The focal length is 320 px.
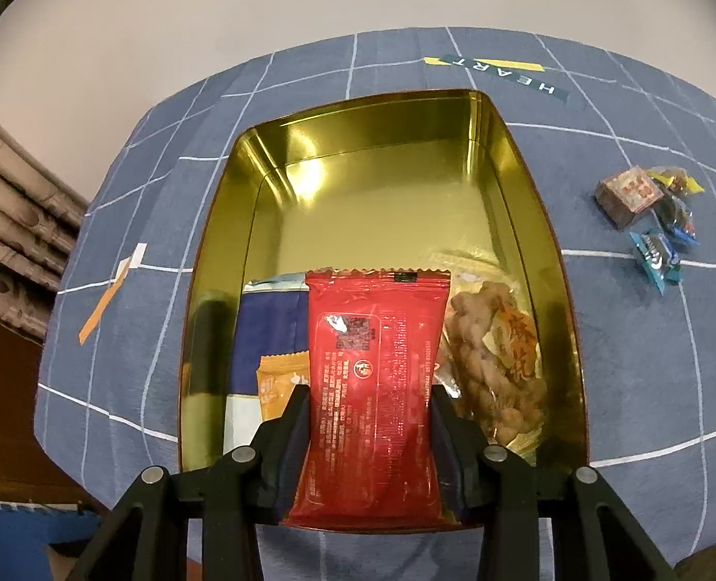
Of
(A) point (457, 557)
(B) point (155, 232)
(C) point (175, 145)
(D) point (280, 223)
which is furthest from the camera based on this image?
(C) point (175, 145)

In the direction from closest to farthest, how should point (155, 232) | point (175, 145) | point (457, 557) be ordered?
point (457, 557)
point (155, 232)
point (175, 145)

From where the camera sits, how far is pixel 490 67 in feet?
0.85

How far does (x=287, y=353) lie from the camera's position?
161 mm

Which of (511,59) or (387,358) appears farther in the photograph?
(511,59)

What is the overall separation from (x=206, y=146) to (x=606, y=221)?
371 millimetres

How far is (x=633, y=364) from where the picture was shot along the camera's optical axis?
12.8 cm

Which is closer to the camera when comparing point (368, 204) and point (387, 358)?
point (387, 358)

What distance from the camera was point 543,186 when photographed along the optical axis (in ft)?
0.61

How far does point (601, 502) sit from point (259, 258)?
8.52 inches

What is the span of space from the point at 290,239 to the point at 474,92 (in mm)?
160

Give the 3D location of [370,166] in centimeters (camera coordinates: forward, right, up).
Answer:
(22.1, 0.8, 9.2)

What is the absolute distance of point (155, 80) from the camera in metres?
0.39

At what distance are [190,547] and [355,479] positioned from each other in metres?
0.16

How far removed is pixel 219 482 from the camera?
0.06 metres

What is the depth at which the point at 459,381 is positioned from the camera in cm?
12.6

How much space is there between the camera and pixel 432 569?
11.2 centimetres

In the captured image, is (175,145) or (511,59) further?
(175,145)

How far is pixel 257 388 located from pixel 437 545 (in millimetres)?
122

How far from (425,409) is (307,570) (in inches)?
4.88

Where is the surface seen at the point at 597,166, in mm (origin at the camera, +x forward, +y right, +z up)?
(184, 188, 103)

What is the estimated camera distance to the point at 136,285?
0.724 feet

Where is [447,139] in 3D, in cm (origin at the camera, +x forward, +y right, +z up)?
(21.3, 6.6, 11.5)
